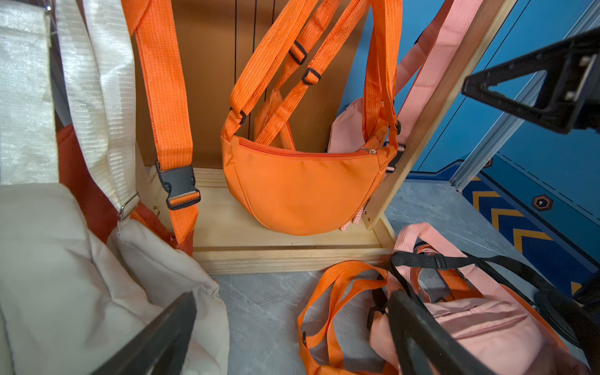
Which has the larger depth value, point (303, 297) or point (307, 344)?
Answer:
Point (303, 297).
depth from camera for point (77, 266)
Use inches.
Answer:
6.1 in.
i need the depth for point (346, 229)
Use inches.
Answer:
21.0 in.
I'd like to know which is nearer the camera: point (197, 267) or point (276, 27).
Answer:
Point (276, 27).
